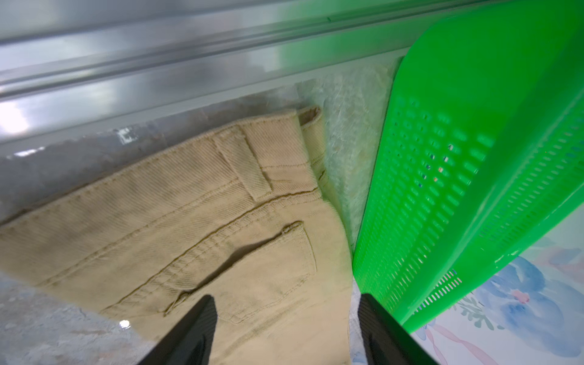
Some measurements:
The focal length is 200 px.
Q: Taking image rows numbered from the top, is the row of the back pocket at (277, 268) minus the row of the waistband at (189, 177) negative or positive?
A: Positive.
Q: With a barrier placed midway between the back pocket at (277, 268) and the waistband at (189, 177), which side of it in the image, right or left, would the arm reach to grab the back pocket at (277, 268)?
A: Right.
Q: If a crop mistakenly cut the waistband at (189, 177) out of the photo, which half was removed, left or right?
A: Left.
